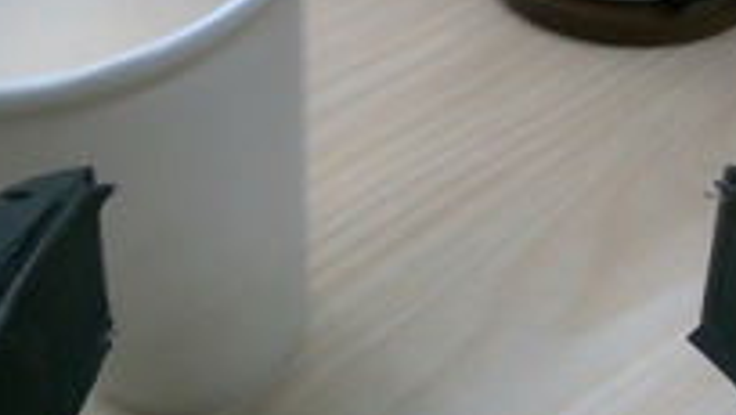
The nearer to the camera, of the cup at column 120, row 113 and the spot at pixel column 322, row 92, is the cup at column 120, row 113.
The nearer to the camera, of the spot at pixel column 615, row 110 and the spot at pixel column 344, row 369, is the spot at pixel column 344, row 369.
The nearer to the camera, of the spot at pixel column 434, row 286 and the spot at pixel column 423, row 23, is the spot at pixel column 434, row 286.
